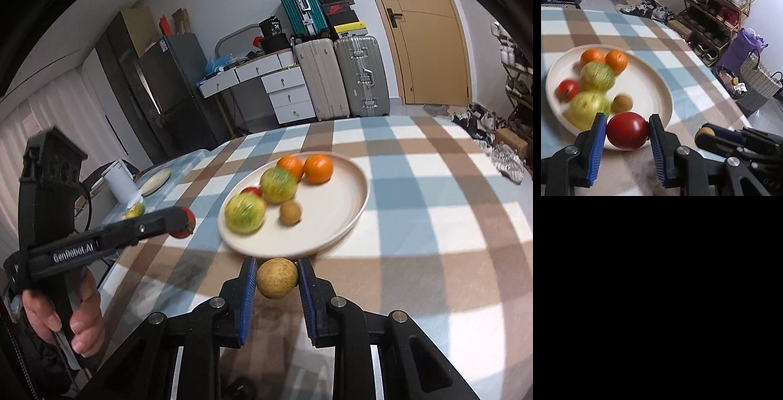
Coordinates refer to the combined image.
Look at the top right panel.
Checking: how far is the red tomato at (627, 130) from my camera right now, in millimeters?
115 mm
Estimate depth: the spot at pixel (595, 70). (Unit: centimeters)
21.3 cm
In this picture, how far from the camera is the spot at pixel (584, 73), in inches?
8.3 in
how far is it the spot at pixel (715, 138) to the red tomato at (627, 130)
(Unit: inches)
4.1 in
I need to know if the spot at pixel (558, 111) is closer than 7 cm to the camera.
nope
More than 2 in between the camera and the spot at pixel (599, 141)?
yep
